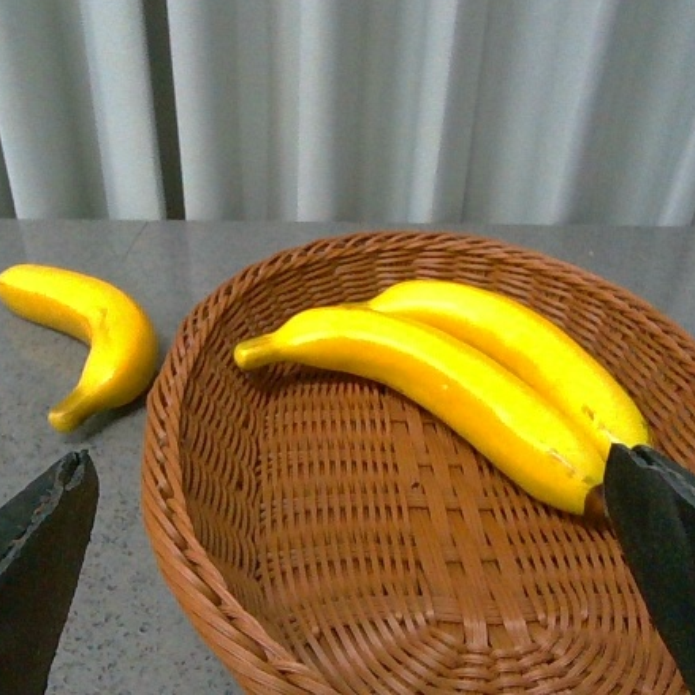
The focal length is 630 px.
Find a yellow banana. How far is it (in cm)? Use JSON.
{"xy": [513, 334], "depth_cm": 35.0}
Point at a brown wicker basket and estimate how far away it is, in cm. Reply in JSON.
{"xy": [345, 551], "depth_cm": 27.2}
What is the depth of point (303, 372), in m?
0.382
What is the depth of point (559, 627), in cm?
24.1
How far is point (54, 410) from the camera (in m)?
0.341
